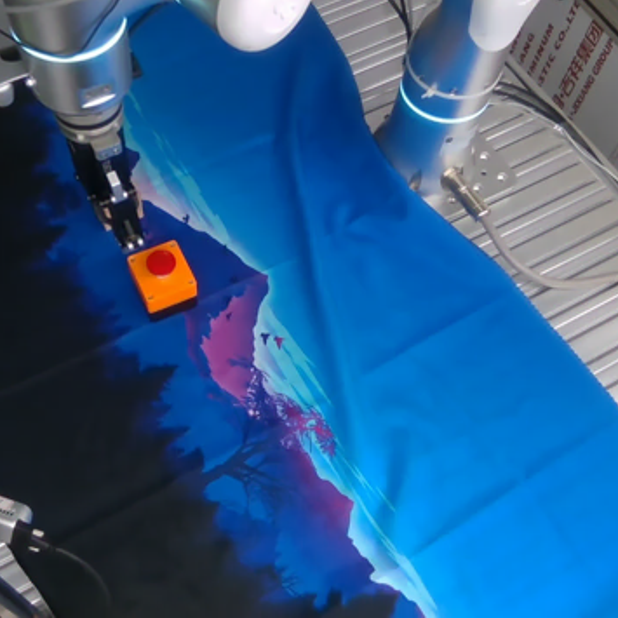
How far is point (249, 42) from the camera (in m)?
0.64
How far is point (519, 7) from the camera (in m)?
0.92
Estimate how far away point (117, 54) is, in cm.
71.4
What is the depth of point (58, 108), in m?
0.74
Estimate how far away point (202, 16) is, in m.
0.65
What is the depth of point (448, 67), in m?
1.00
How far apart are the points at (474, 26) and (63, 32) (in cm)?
51.3
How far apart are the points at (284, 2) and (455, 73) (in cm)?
44.6
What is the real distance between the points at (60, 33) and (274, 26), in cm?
17.4
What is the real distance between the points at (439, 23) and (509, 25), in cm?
8.2
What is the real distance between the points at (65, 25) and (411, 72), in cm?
56.1
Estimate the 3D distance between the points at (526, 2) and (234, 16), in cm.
46.3
